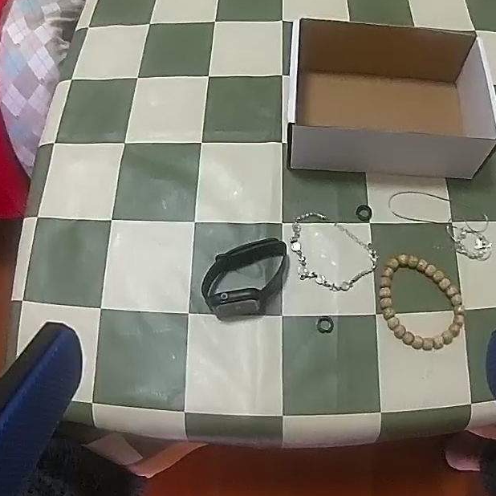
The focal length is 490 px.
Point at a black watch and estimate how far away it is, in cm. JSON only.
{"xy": [230, 302], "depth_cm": 36.4}
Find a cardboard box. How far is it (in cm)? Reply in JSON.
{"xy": [378, 99], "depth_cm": 48.6}
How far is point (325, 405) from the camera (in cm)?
35.4
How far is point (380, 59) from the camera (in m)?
0.480
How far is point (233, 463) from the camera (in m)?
0.705
